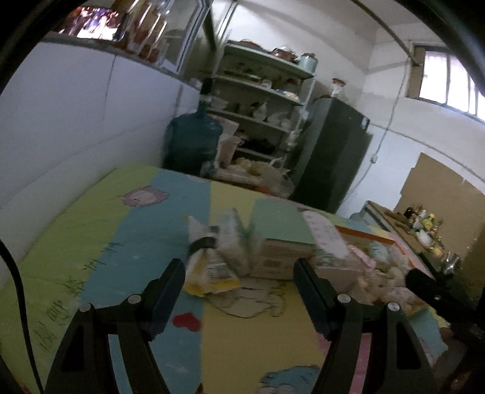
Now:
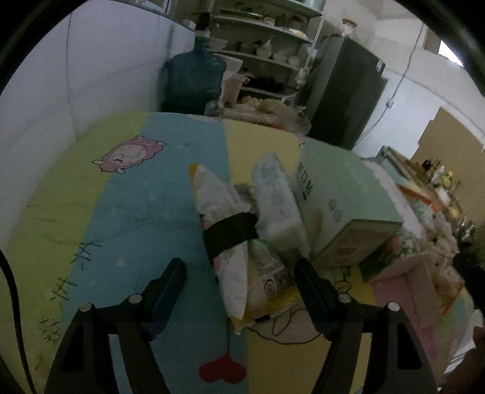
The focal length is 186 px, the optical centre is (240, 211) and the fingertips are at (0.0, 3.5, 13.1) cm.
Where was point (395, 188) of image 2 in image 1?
[329, 227]
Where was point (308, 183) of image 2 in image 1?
[253, 225]
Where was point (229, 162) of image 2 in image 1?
[210, 212]
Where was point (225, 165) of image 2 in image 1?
[207, 214]
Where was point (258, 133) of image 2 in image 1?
[235, 195]
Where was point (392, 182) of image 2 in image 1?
[329, 224]
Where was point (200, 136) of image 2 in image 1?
[193, 193]
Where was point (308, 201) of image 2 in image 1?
[251, 234]
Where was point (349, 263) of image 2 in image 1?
[284, 278]
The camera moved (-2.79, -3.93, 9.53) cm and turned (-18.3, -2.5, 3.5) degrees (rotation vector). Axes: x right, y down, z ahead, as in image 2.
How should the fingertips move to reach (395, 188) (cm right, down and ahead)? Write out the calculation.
Match in image 1: (329, 227)
Lens distortion: too large to triangulate
Depth ≈ 15.2 cm
Right of the camera ≈ 17.1 cm
Down from the camera ≈ -2.6 cm
From the fingertips = (right, down, depth) − fingertips = (17.1, -2.6, 15.2) − (0.0, 3.5, 13.1) = (17.1, -6.1, 2.1) cm
Between the fingers? no
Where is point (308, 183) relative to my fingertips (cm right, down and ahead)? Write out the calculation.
Match in image 1: (253, 225)
Lens distortion: too large to triangulate
Depth ≈ 13.8 cm
Right of the camera ≈ 5.3 cm
Down from the camera ≈ -2.2 cm
From the fingertips = (right, down, depth) − fingertips = (5.3, -2.2, 13.8) − (0.0, 3.5, 13.1) = (5.3, -5.7, 0.7) cm
Between the fingers? no
